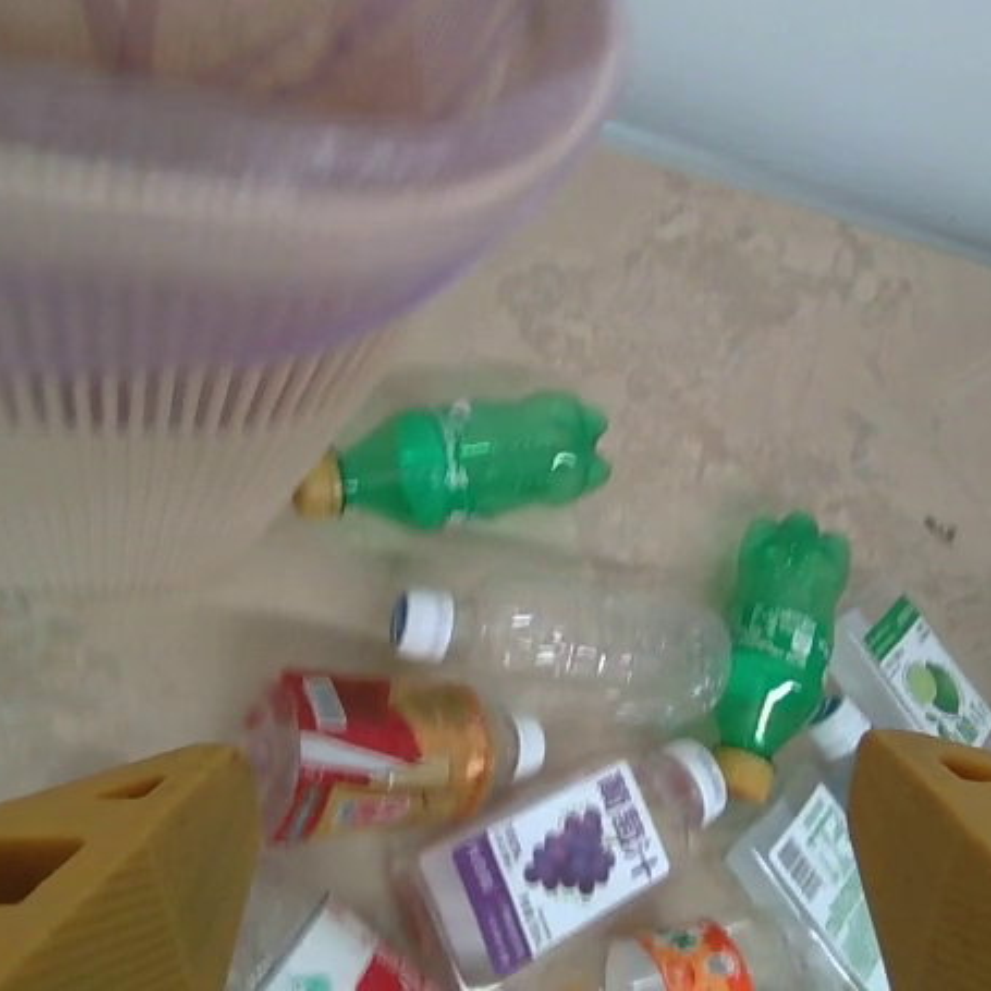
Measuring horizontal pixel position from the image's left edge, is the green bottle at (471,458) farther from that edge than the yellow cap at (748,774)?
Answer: No
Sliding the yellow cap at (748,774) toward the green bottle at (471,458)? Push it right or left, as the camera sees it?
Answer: Left
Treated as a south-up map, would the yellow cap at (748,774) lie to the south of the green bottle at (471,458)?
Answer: No
